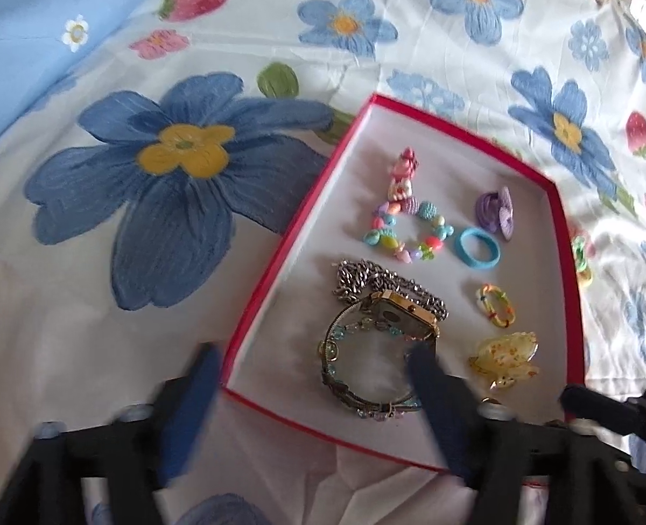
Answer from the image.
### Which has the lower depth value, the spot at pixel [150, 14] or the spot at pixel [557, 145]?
spot at pixel [150, 14]

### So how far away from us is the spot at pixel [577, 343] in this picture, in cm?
17.8

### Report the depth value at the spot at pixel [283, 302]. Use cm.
18.0

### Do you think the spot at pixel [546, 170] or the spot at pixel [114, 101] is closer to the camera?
spot at pixel [114, 101]

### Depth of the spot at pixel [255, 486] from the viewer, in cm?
12.6

